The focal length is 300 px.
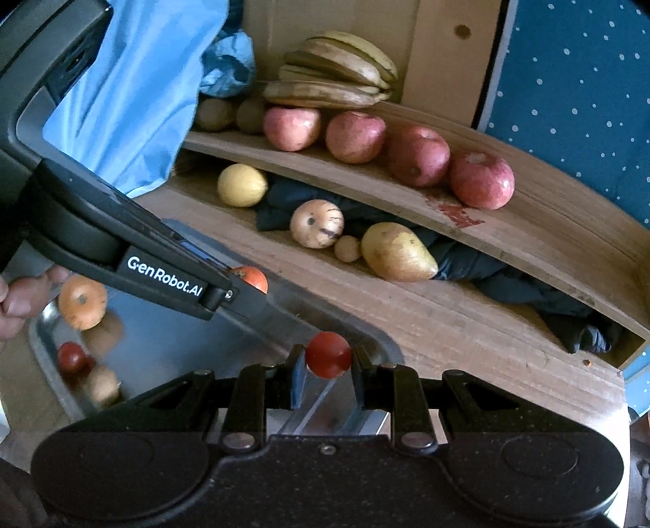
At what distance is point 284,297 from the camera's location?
249 millimetres

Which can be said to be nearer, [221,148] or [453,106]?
[453,106]

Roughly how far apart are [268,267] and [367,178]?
0.442 ft

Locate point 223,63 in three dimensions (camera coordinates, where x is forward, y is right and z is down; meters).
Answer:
(0.311, -0.140, -0.288)

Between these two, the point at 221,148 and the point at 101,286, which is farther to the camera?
the point at 221,148

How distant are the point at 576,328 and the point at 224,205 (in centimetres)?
43.3

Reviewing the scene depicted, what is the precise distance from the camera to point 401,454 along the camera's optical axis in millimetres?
52

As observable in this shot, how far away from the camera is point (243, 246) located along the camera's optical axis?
305 mm

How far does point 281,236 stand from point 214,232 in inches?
2.95

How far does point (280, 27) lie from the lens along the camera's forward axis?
30.6 centimetres

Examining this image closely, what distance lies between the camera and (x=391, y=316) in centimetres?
26.2

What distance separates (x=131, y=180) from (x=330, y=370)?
0.384 meters

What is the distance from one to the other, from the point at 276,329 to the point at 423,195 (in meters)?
0.193

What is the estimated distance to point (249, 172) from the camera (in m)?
0.320

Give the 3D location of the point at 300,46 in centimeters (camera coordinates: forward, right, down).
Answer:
(27.0, -3.3, -26.6)

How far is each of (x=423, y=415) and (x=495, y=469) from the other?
2.5cm

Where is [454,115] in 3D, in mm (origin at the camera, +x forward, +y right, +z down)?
(288, 142, -187)

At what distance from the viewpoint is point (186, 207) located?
0.343 metres

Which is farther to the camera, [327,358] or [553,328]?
[553,328]

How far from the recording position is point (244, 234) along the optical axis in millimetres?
317

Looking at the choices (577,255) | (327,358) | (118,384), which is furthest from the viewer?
(577,255)

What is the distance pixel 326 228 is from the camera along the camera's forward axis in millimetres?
284

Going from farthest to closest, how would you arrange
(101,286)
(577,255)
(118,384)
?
(577,255) > (101,286) > (118,384)
